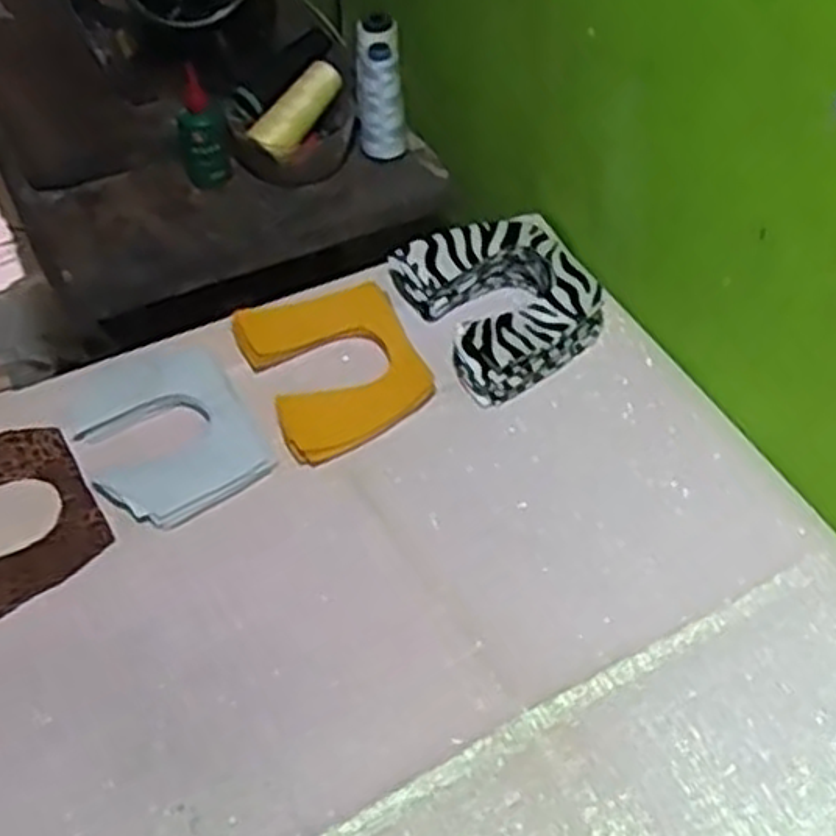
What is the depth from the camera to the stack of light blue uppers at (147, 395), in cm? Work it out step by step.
Edge pixels: (115, 360), (209, 509)
Physical span across the view ≈ 13.2 cm
Apparent span = √((209 − 115)² + (509 − 360)²) = 176 px
Focal length ≈ 1040 px
Depth = focal length × physical span ÷ apparent span = 1040 × 13.2 ÷ 176 = 78.0 cm
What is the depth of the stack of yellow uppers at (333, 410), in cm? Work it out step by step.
Edge pixels: (282, 302), (355, 450)
Physical span across the view ≈ 13.2 cm
Apparent span = √((355 − 282)² + (450 − 302)²) = 165 px
Depth = focal length × physical span ÷ apparent span = 1040 × 13.2 ÷ 165 = 83.2 cm
